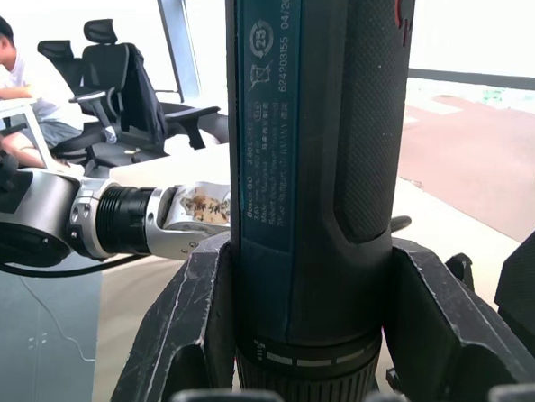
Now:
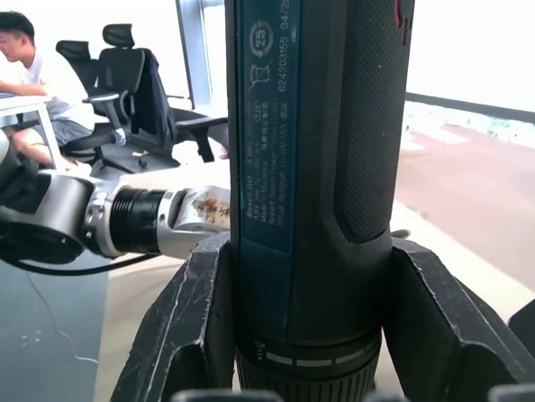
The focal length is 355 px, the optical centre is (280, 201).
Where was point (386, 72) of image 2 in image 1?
on the gripper
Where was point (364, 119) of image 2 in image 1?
on the gripper
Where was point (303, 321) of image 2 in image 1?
moved
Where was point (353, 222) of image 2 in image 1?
on the gripper
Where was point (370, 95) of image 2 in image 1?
on the gripper
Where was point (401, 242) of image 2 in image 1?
on the gripper
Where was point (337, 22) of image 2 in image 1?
on the gripper
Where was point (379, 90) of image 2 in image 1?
on the gripper
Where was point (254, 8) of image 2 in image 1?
on the gripper
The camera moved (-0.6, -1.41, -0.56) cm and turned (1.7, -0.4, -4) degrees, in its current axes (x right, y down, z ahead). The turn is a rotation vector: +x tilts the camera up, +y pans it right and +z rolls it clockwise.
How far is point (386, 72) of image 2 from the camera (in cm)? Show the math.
Same point in image 1: it moves with the camera, so can't triangulate
Depth by eye ≈ 6.4 cm
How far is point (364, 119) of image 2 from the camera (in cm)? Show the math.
Same point in image 1: it moves with the camera, so can't triangulate
Depth by eye ≈ 6.4 cm
